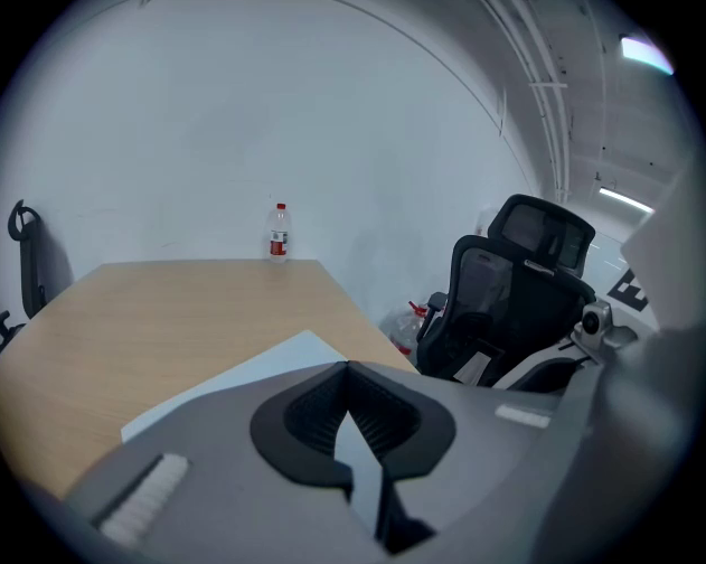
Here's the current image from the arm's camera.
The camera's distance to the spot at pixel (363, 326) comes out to 37.6 cm.
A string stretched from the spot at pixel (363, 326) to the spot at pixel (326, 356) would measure 12.5 cm.
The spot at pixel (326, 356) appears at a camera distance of 27.7 cm.
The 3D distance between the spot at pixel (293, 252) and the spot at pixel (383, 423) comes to 70.6 cm.
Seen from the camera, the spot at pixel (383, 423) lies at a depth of 6.6 cm.
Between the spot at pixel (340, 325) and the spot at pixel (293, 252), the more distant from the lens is the spot at pixel (293, 252).
